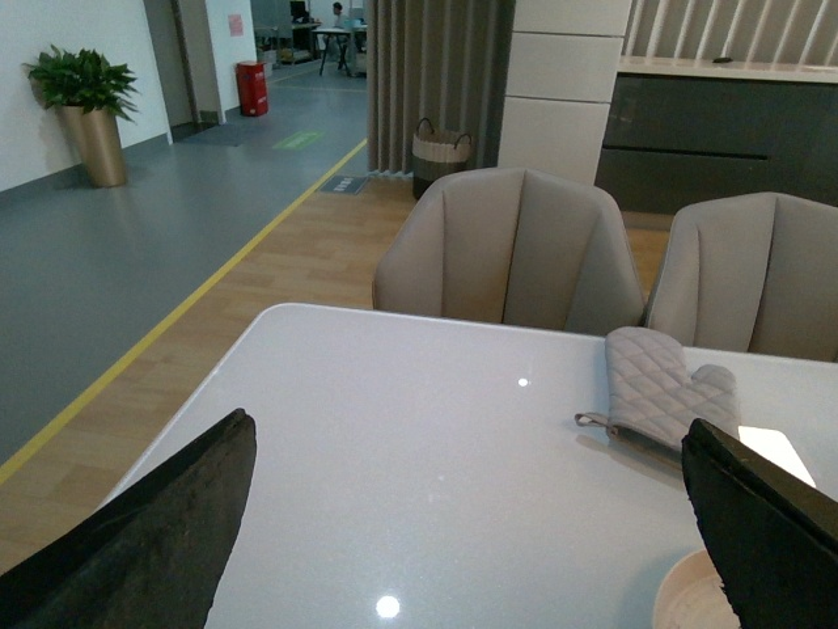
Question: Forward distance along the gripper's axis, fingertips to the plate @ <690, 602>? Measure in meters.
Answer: 0.173 m.

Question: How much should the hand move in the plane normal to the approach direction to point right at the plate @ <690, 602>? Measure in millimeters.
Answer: Right by 213 mm, then down by 339 mm.

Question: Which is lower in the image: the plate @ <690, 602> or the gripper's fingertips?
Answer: The plate @ <690, 602>.

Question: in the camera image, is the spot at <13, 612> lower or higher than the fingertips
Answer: Lower.

